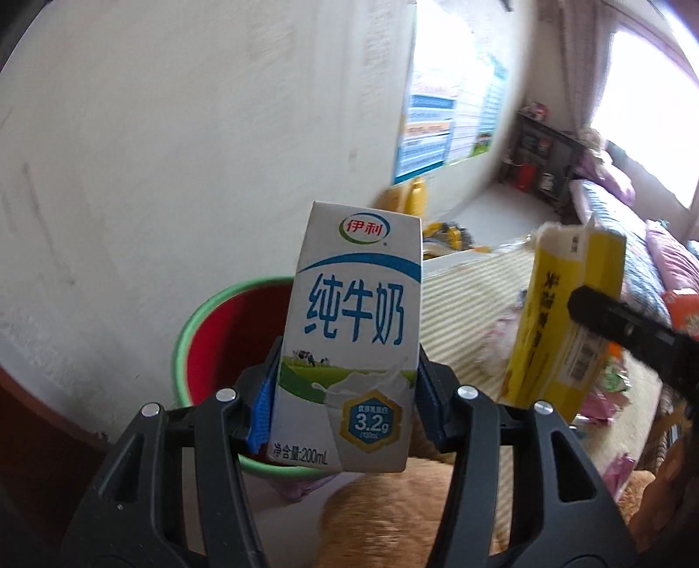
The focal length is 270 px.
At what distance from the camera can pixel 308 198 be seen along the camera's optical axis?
21.25 inches

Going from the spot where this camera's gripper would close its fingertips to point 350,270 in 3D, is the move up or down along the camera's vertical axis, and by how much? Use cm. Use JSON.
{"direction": "up", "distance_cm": 3.6}

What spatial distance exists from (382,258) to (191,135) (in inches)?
13.40

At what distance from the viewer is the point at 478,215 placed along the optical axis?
1.572 m

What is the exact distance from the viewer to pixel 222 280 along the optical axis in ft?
1.544

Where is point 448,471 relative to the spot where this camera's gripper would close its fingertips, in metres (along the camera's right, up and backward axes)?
(0.088, -0.139, -0.047)

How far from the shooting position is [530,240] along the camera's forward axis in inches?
20.23

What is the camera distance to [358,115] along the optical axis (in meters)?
0.505

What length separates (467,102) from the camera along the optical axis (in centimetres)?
87.3

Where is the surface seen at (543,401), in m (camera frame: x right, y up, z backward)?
(0.064, -0.042, -0.064)

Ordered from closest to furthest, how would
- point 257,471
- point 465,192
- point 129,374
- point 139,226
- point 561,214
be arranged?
point 257,471, point 139,226, point 129,374, point 465,192, point 561,214

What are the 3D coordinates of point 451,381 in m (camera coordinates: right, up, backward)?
(0.036, -0.037, -0.084)

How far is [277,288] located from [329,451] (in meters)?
0.278

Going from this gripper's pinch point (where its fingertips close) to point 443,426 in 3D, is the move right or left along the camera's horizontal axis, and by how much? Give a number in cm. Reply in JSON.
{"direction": "right", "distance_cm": 2.8}

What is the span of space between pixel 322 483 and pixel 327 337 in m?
0.614

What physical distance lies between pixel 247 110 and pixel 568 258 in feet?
1.370

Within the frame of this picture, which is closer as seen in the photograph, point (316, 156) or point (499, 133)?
point (316, 156)

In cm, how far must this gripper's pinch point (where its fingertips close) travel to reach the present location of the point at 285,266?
49.4

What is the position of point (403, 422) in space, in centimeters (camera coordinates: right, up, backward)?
(2.0, -5.4, -8.6)

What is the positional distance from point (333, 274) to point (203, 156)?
0.339 m

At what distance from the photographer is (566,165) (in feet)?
5.884

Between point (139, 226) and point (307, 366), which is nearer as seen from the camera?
point (307, 366)

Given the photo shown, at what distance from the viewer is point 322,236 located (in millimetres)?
110

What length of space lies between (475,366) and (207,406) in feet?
1.019

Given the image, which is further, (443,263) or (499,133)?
(499,133)

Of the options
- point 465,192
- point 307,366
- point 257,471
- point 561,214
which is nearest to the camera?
point 307,366

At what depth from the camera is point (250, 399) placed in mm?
75
